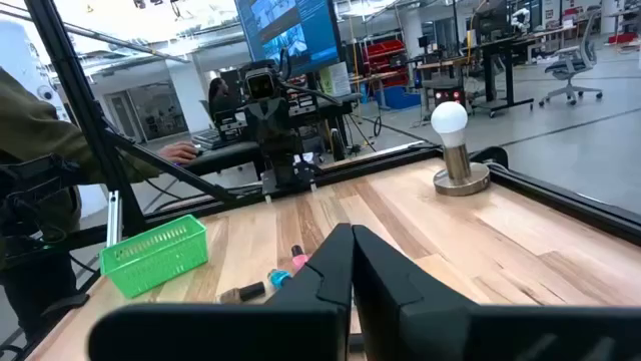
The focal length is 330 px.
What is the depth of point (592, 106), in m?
3.733
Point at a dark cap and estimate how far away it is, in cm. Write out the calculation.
Pixel: (252, 291)
Edges: (239, 295), (264, 287)
Apparent span = sqrt((264 - 239)**2 + (295 - 287)**2) = 26 px
Actual span ~ 3.2 cm
Distance = focal length * actual span / apparent span = 330 * 3.2 / 26 = 40.6 cm
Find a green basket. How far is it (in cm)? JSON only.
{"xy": [141, 262], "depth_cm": 47.4}
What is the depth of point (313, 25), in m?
1.063
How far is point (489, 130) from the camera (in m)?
3.737
